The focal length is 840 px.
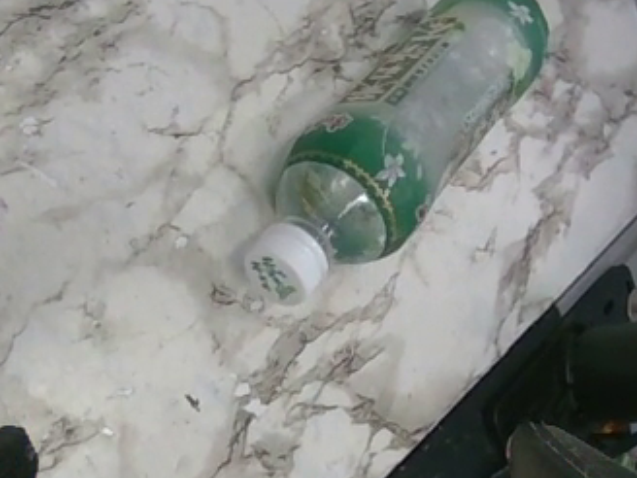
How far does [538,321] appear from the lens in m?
0.521

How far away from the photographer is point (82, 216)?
0.317m

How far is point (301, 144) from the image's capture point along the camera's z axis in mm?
351

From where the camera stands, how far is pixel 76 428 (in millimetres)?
300

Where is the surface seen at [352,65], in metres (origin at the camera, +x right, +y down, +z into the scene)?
(0.017, -0.086, 0.436)

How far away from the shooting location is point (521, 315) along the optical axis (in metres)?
0.511

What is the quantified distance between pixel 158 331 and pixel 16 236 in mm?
66

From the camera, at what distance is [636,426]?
1.656 feet

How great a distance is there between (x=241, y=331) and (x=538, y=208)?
257 millimetres

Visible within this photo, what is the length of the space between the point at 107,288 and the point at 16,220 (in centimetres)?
4.2

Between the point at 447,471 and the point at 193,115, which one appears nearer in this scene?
the point at 193,115

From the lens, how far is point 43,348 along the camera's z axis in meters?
0.297

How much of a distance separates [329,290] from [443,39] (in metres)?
0.126

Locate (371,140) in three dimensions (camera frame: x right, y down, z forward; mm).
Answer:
(21, -38, 341)

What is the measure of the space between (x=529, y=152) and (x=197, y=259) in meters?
0.271

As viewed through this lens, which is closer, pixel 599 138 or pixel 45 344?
pixel 45 344

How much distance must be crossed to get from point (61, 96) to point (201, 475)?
0.512ft

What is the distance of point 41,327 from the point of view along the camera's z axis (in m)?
0.298

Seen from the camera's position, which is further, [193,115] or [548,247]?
[548,247]

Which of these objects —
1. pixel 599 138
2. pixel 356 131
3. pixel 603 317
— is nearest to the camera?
pixel 356 131

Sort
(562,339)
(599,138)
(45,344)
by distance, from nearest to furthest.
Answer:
(45,344), (562,339), (599,138)

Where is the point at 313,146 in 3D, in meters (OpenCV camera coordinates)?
(-0.002, -0.036, 0.347)

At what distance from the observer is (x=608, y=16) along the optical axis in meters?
0.641
